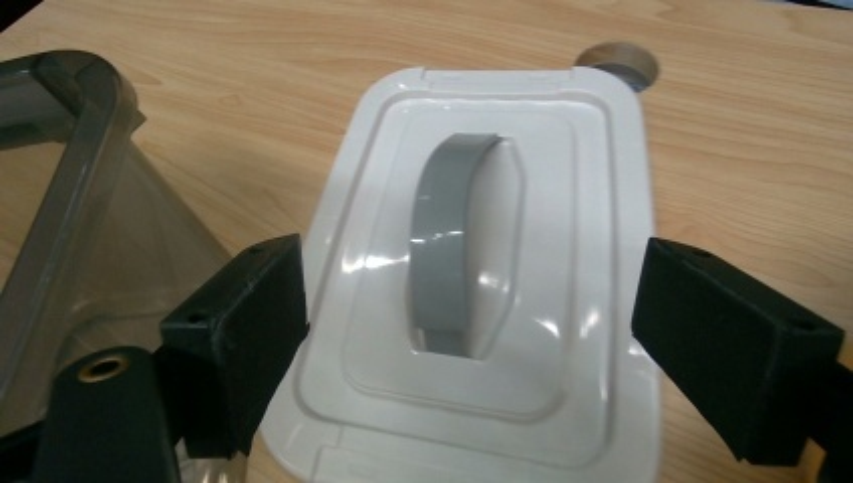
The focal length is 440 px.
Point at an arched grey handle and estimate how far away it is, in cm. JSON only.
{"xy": [439, 216], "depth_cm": 18.4}
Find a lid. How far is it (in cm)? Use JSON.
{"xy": [471, 377], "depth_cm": 19.4}
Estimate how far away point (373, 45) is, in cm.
32.0
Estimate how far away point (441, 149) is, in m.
0.211
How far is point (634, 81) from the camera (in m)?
0.265
